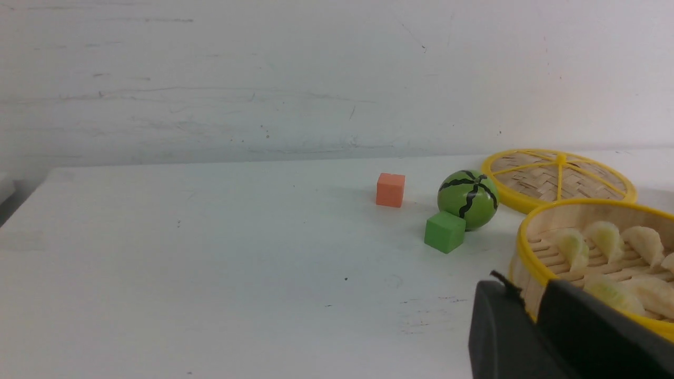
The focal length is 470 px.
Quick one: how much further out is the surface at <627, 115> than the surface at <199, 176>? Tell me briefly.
Something like 13.9cm.
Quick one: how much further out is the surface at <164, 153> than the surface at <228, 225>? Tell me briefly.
Something like 18.4cm.
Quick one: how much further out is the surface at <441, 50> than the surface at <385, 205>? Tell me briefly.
Something like 10.7cm.
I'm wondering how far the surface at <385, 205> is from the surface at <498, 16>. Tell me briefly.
roughly 36.5cm
